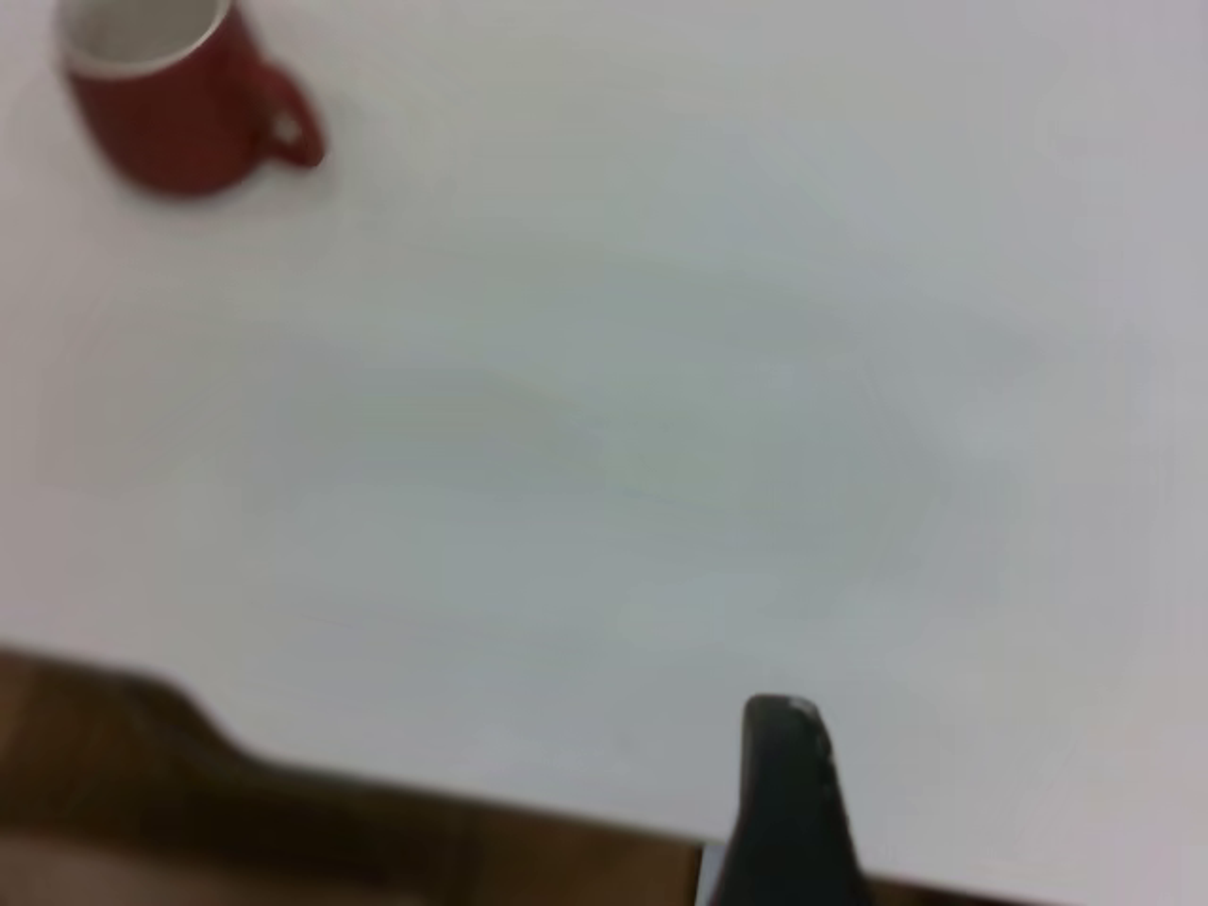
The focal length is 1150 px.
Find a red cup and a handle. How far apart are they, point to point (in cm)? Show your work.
Red cup: pixel (182, 102), depth ≈ 51.4 cm
Handle: pixel (295, 133), depth ≈ 55.7 cm
Offset across the image ≈ 3.9 cm
Depth offset = 55.7 − 51.4 = 4.3 cm
Distance = √(offset across the image² + depth offset²) = √(3.9² + 4.3²) = 5.8 cm
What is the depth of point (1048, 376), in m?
0.535
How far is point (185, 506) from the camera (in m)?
0.512
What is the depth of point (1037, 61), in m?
0.605
